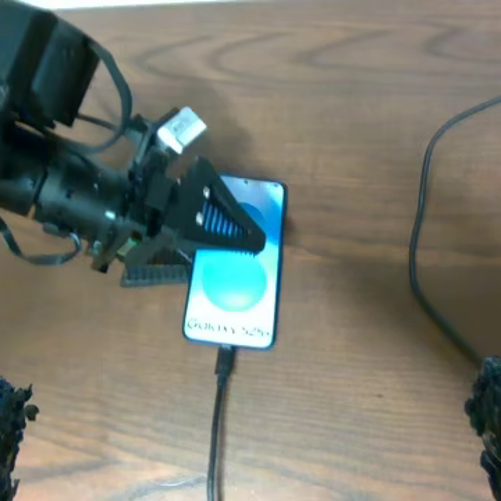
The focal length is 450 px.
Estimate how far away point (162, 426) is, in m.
0.359
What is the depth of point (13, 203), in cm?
26.5
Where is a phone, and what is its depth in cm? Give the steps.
Pixel: (234, 279)
Edge pixels: (194, 257), (280, 266)
Apparent span = √((280 − 194)² + (266 − 257)²) = 86 px
Real span ≈ 7.6 cm
Distance from the camera = focal length × real span / apparent span = 450 × 7.6 / 86 = 39.8 cm
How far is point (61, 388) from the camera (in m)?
0.385
